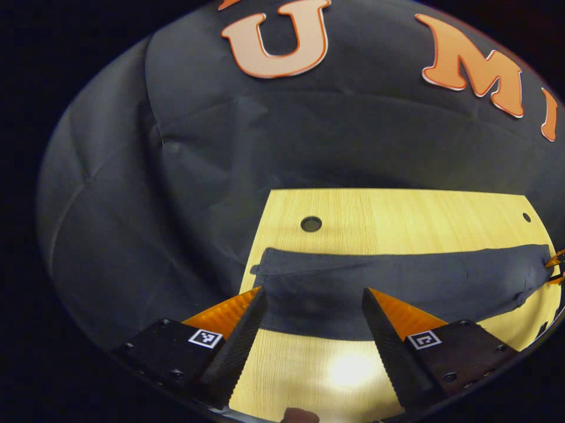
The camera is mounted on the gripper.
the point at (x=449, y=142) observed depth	311 mm
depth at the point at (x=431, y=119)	288 mm
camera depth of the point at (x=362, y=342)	173 mm
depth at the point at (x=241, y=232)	707 mm
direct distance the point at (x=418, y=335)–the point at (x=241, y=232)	690 mm
